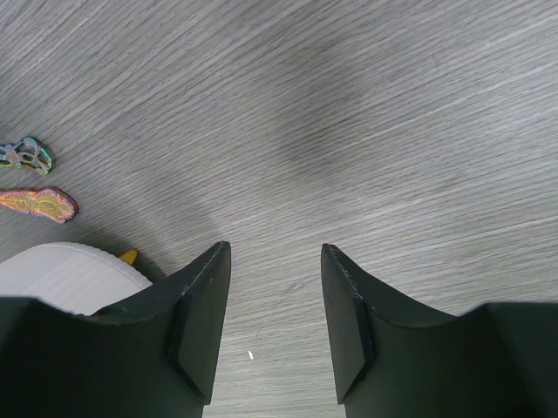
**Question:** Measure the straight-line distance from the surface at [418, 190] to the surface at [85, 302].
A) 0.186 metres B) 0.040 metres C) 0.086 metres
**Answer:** A) 0.186 metres

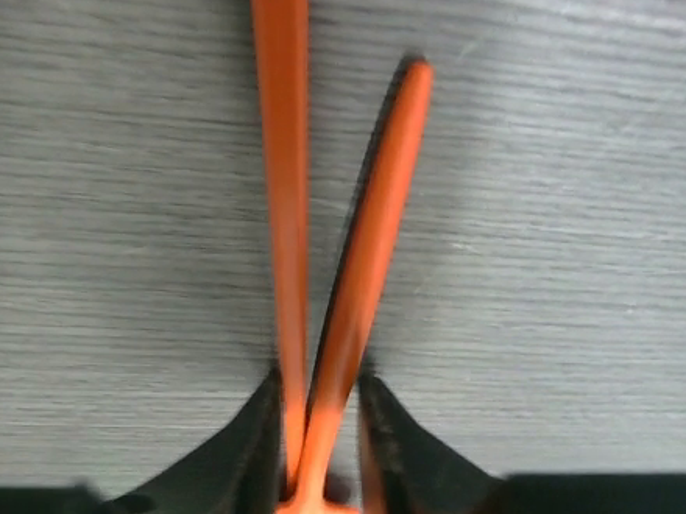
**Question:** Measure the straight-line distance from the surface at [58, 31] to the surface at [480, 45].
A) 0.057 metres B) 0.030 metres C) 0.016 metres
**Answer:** A) 0.057 metres

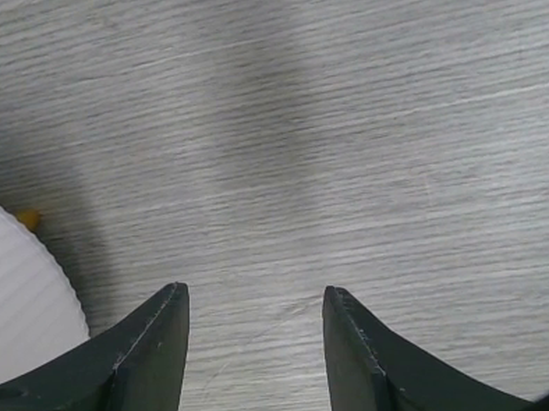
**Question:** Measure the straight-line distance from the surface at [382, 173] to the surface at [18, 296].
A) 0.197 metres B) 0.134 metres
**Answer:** B) 0.134 metres

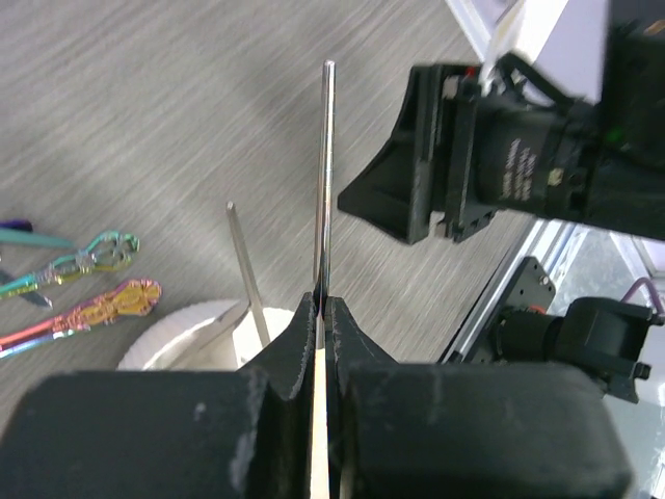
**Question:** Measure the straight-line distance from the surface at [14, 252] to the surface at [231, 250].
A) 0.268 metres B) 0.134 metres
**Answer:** B) 0.134 metres

